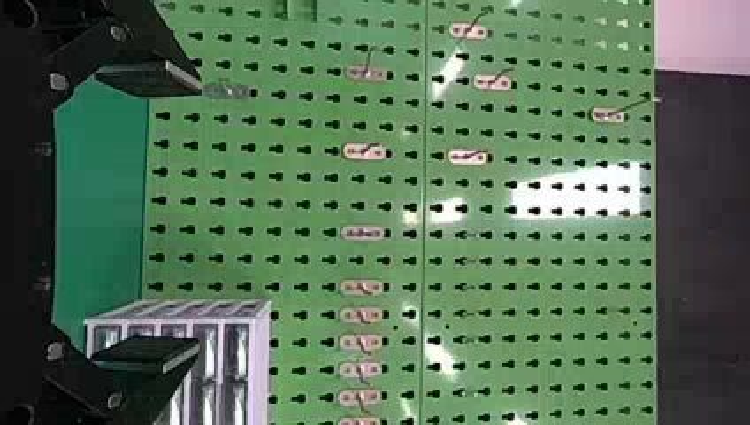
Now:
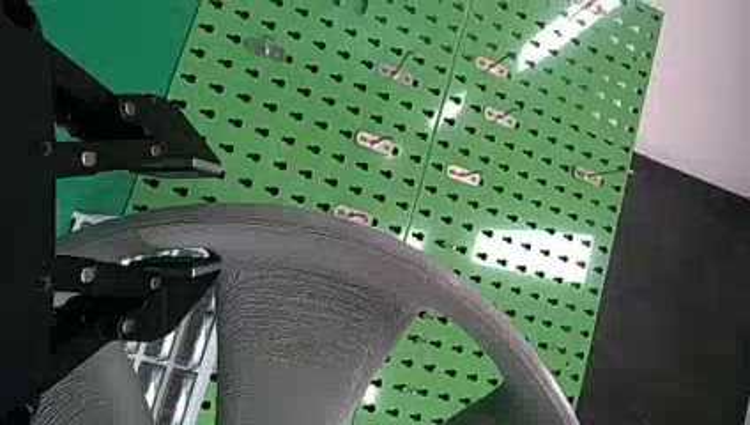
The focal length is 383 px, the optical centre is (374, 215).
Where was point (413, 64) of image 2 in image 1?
[382, 56]
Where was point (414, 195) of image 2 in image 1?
[421, 193]
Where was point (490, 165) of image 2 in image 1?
[495, 137]
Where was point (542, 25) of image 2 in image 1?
out of view
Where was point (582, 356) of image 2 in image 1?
[651, 311]
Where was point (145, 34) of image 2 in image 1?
[98, 122]
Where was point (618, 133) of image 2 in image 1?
[632, 57]
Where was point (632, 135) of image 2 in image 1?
[650, 54]
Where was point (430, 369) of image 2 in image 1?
[486, 365]
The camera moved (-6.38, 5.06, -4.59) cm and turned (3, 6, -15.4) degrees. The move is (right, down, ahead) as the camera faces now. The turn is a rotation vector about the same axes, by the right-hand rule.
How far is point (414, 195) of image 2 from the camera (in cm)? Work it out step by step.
In image 1: (421, 193)
Lens distortion: small
With the camera's turn undone = (421, 193) rotated by (-3, -6, 15.4) degrees = (383, 221)
Shift in x = 383 - 414 = -31 px
Pixels from centre = 383 - 374 = 9 px
Depth = (focal length × move right - pixels from centre × move ahead) / shift = (383 × (-6.38) - 9 × (-4.59)) / (-31) = (-2443.54 - (-41.31)) / (-31) = -2402.23 / (-31) = 77.5 cm
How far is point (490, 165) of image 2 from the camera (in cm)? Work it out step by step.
In image 1: (495, 137)
Lens distortion: small
With the camera's turn undone = (495, 137) rotated by (-3, -6, 15.4) degrees = (465, 188)
Shift in x = 465 - 490 = -25 px
Pixels from centre = 465 - 374 = 91 px
Depth = (focal length × move right - pixels from centre × move ahead) / shift = (383 × (-6.38) - 91 × (-4.59)) / (-25) = (-2443.54 - (-417.69)) / (-25) = -2025.85 / (-25) = 81.0 cm
